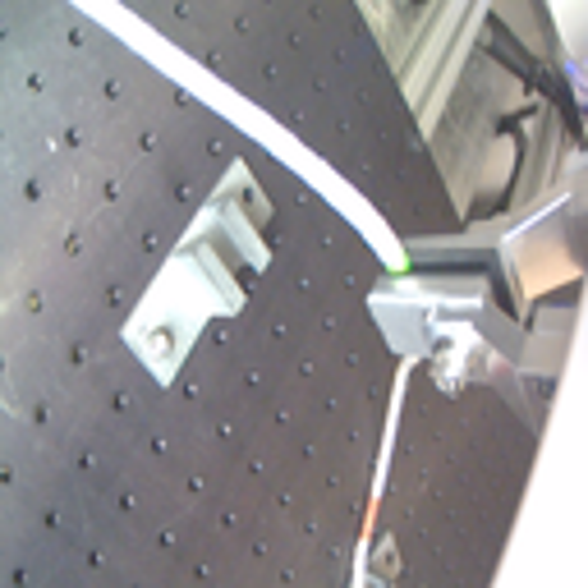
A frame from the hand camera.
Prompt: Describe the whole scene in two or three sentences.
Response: A white cable runs from the top left down to a silver metal gripper or clamp on the right, and a thinner white length with an orange band hangs below it. Beneath is a dark board with a regular grid of holes, and a pale metal bracket with a slot is mounted on it. Metal framing and dark cables can be seen past the board's edge at the top right.

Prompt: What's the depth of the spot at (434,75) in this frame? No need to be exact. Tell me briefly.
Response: The depth at the spot at (434,75) is 428 millimetres.

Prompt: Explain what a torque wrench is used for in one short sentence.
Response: It tightens a nut or bolt to a specific torque.

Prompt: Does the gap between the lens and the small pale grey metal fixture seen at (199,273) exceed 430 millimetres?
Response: No

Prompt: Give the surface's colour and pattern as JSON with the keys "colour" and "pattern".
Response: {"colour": "dark grey", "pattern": "regular grid of holes"}

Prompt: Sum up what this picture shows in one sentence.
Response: A metal gripper or clamp holds a white cable above a dark board covered in a grid of holes, with a pale metal bracket fixed to the board.

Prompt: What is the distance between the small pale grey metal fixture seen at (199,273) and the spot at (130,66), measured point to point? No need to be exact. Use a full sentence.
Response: The 3D distance between the small pale grey metal fixture seen at (199,273) and the spot at (130,66) comes to 77 millimetres.

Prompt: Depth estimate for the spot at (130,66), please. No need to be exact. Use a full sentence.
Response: The camera sees the spot at (130,66) at a depth of 199 millimetres.

